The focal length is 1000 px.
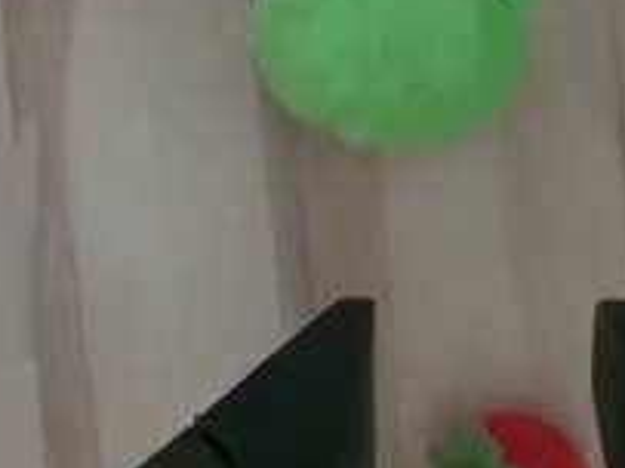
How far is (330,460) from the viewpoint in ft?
0.248

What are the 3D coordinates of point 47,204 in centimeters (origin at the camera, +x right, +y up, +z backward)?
(-5.0, 0.6, -19.6)

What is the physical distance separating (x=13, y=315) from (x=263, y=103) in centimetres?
6.2

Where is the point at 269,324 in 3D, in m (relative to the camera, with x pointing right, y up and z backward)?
(-0.008, -0.017, -0.196)

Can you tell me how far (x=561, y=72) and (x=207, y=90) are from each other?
0.230 ft

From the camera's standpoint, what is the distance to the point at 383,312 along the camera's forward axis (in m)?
0.195

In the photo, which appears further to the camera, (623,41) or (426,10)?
(623,41)

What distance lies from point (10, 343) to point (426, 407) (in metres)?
0.080

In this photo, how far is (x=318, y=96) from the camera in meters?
0.168

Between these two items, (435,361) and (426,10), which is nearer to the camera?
(426,10)

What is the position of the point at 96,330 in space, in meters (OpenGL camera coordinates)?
(-0.040, -0.018, -0.196)

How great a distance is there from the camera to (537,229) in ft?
0.640

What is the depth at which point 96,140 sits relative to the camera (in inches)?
7.72

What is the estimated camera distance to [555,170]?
0.640ft

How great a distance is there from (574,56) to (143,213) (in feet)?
0.297

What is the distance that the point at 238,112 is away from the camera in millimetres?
196

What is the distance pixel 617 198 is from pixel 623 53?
1.15 inches

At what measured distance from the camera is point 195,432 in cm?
7.6

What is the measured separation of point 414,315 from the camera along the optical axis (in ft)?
0.641

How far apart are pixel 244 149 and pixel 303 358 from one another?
4.34 inches
